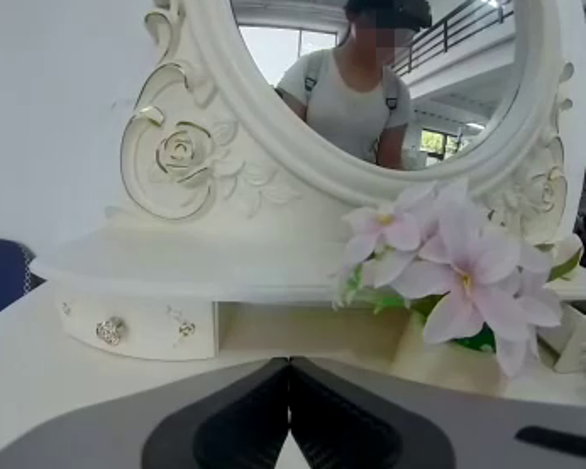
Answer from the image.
distance from camera to pixel (x=61, y=178) in cm? Roughly is fine.

28

Any idea how far pixel (x=61, y=178) is from pixel (x=473, y=295) in cm? Roughly is fine.

45

At what distance from the camera does pixel (x=239, y=410) appear in cm? Roughly is fine.

7

Please report the distance between the lens and pixel (x=473, y=295). (Unit: cm) Roughly is fine.

11

the depth at pixel (x=82, y=99) in cm? Roughly is fine.

25

Which has the lower depth value, pixel (x=393, y=256) or pixel (x=122, y=331)?

pixel (x=393, y=256)

